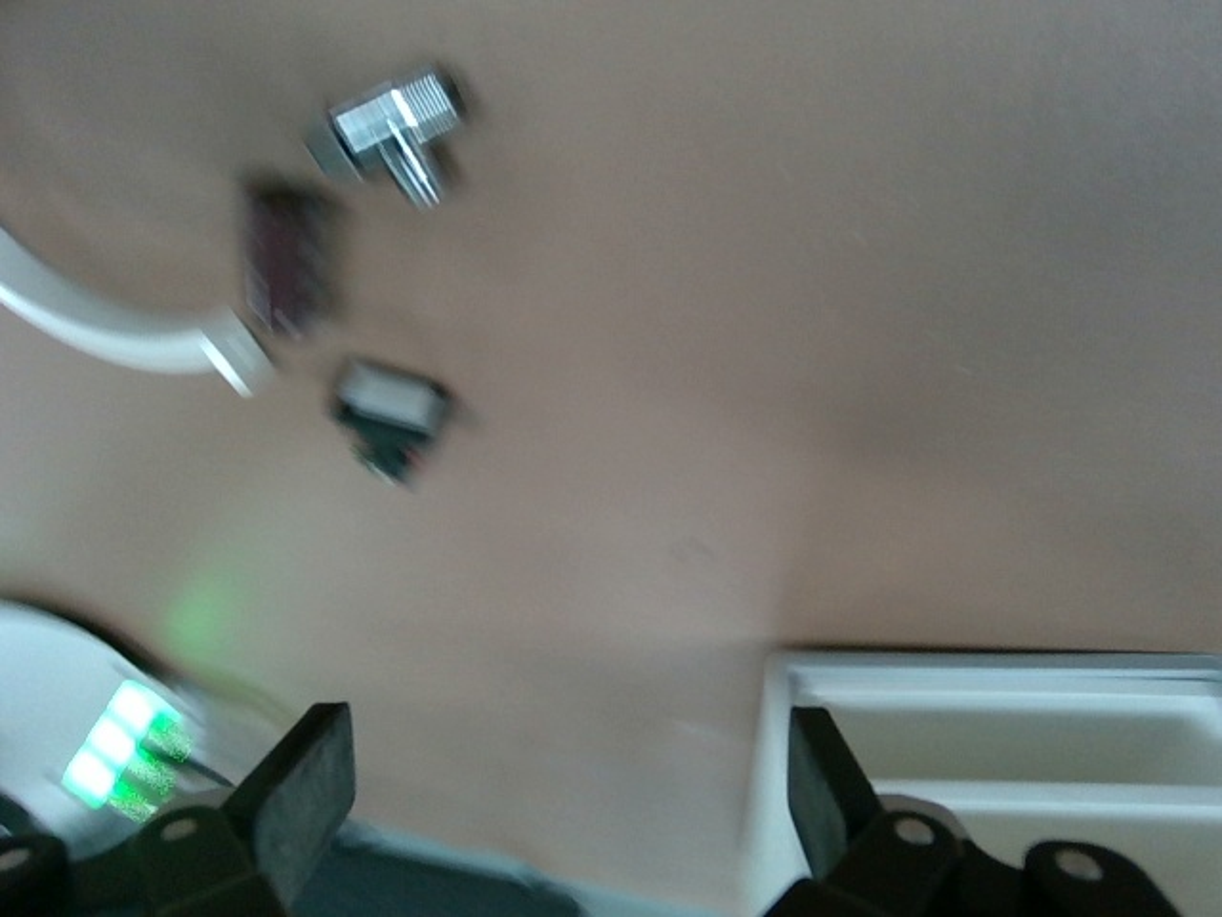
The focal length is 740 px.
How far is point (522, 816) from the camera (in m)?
0.676
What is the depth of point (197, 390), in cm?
37.8
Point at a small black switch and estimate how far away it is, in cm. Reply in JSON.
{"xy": [390, 411], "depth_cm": 34.6}
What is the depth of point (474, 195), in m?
0.299
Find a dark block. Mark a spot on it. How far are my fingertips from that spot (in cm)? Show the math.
Where the fingertips would meet: pixel (570, 746), depth ≈ 16.4 cm
Dark block: pixel (289, 256), depth ≈ 29.8 cm
Forward = object depth - fingertip depth = 29.8 - 16.4 = 13.4 cm
Right of the fingertips ≈ -12.2 cm
Down from the fingertips ≈ -14.7 cm
Straight-line distance = √(forward² + right² + down²) = √(13.4² + (-12.2)² + (-14.7)²) = 23.3 cm
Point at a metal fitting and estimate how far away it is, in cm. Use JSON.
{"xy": [390, 136], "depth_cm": 26.8}
